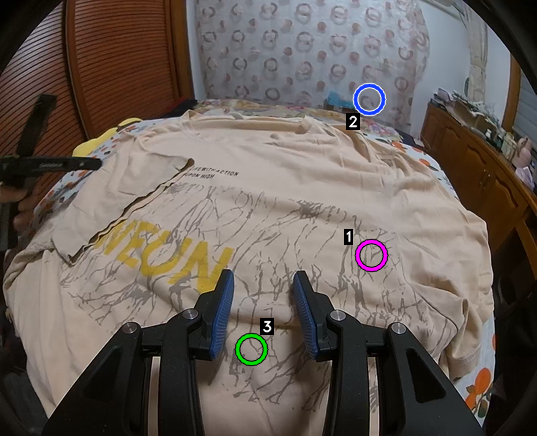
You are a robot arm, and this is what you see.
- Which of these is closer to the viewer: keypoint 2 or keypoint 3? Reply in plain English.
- Comparing keypoint 2 with keypoint 3, the nearer to the camera is keypoint 3.
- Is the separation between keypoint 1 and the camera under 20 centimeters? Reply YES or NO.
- YES
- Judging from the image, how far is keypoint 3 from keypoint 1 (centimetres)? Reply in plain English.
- Measured in 3D, the distance from keypoint 3 to keypoint 1 is 10.5 centimeters.
